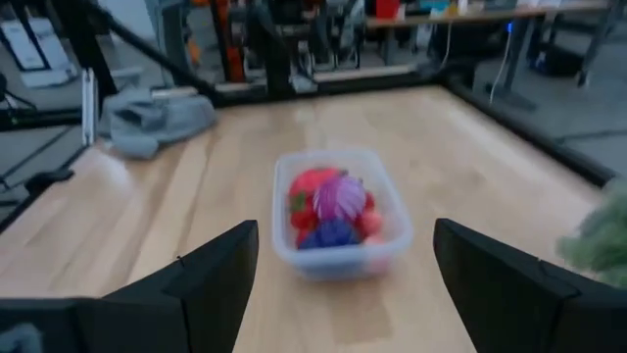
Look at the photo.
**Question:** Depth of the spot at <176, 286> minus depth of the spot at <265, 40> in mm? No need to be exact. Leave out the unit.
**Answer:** -392

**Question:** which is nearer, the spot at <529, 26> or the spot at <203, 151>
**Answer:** spot at <203, 151>

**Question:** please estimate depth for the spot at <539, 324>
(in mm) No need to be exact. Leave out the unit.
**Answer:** 62

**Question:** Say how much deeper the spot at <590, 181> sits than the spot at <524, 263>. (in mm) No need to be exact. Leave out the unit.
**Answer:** 314

